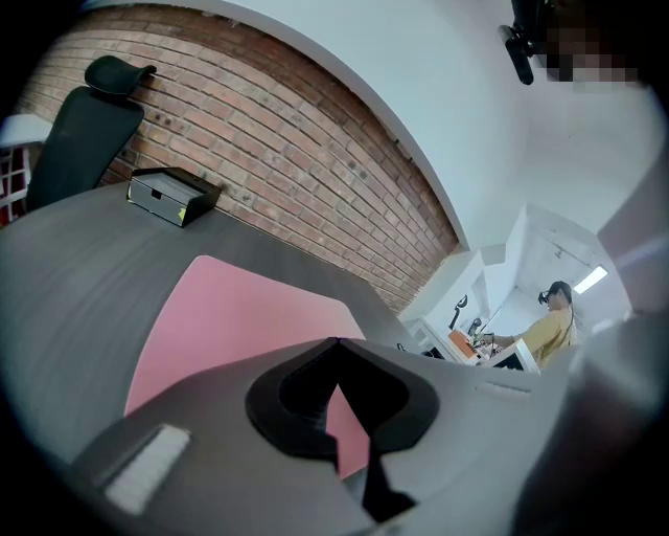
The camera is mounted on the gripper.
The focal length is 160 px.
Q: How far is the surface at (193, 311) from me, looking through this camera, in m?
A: Looks like 0.181m.
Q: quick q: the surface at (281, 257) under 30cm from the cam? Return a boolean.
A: False
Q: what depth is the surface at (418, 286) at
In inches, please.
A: Somewhere near 47.8in.
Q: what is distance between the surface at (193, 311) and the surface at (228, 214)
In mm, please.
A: approx 479mm
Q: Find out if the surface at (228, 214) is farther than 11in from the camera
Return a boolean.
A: True
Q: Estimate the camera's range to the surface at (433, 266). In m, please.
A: Its depth is about 1.158m.
